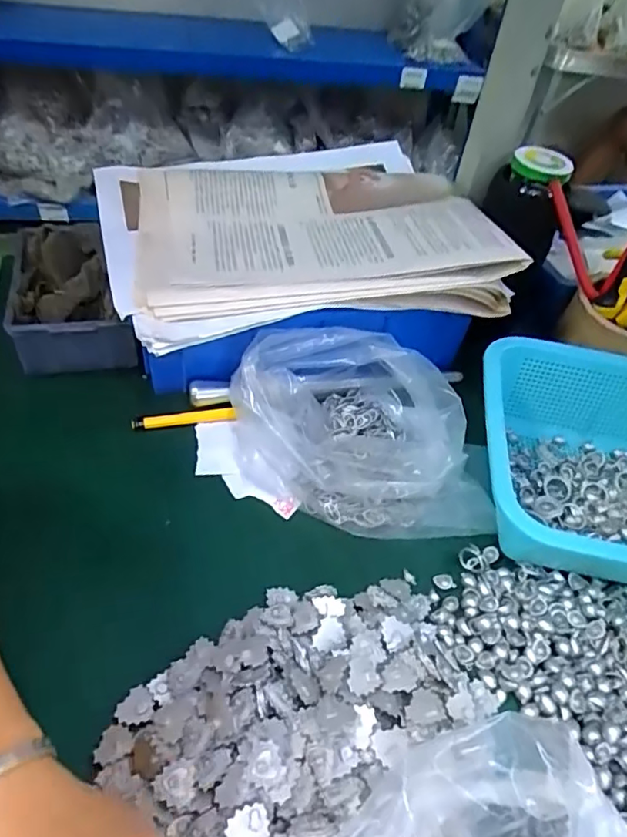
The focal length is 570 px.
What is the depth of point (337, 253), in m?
0.450
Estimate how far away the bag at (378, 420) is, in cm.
41.2
